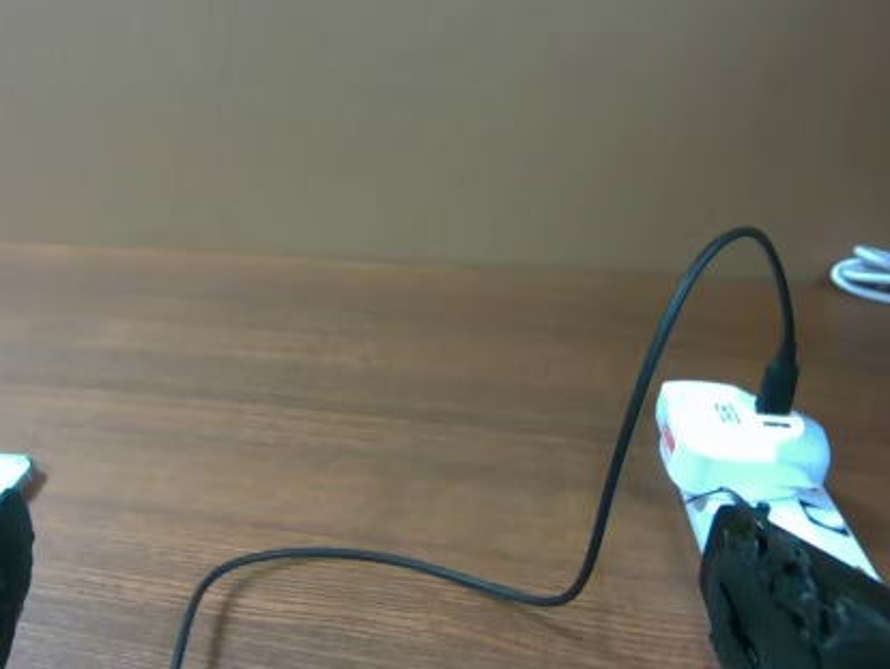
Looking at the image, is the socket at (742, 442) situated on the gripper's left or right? right
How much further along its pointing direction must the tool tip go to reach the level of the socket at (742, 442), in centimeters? 19.2
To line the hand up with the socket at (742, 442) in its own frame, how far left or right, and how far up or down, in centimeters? right: 17.3; down: 13.1
